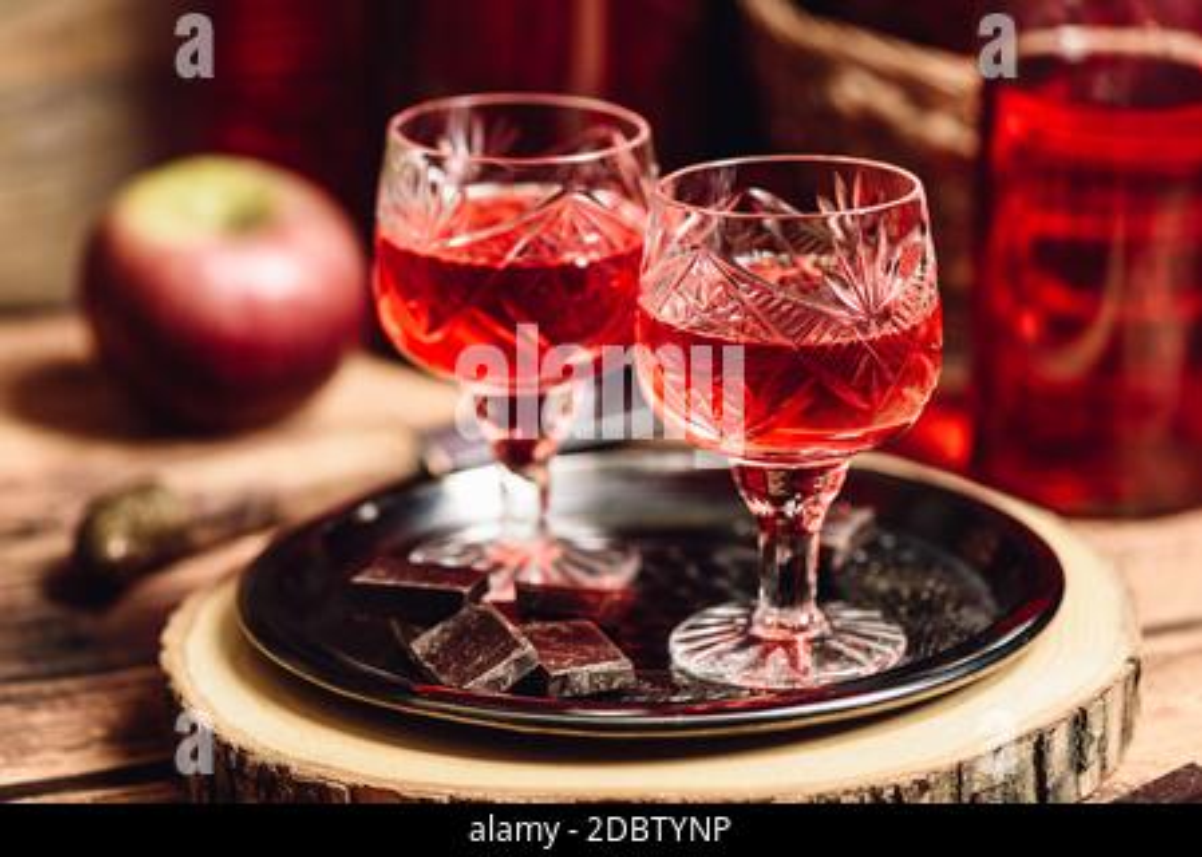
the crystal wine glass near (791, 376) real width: 2.4 in
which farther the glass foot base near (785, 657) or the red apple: the red apple
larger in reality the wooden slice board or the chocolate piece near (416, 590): the wooden slice board
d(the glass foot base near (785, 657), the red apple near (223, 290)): 11.0 in
